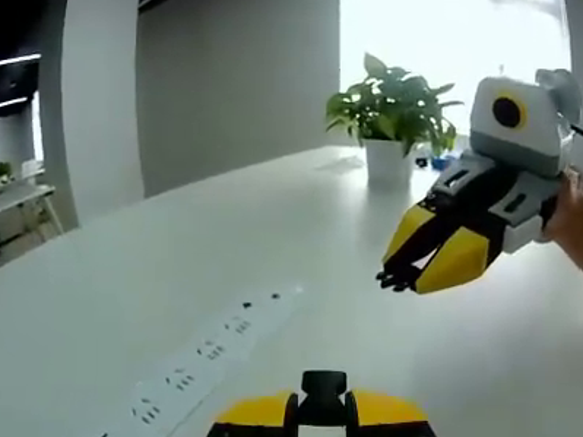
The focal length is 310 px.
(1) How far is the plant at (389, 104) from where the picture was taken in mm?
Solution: around 739 mm
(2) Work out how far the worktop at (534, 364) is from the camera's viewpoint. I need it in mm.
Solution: around 197 mm
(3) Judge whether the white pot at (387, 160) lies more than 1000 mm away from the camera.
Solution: no
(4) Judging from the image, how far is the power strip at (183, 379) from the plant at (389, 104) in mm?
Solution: around 753 mm
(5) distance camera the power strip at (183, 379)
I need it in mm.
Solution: around 226 mm
